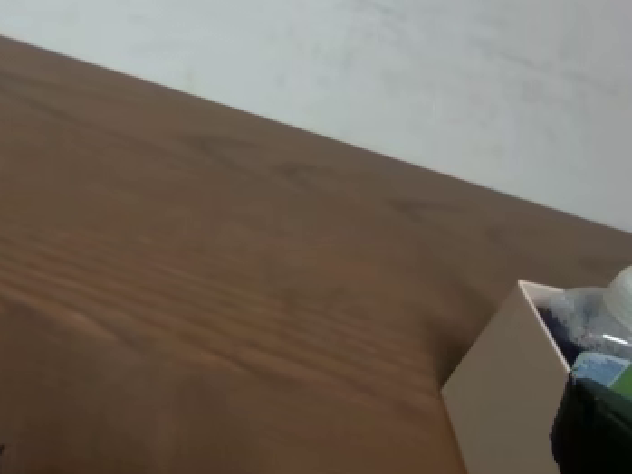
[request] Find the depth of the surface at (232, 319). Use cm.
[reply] 35.5 cm
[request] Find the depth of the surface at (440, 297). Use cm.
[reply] 45.8 cm
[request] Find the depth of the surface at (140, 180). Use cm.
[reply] 44.0 cm
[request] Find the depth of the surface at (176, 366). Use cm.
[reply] 31.1 cm
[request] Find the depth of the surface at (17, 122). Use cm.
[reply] 44.1 cm
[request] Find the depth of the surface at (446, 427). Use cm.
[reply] 34.9 cm
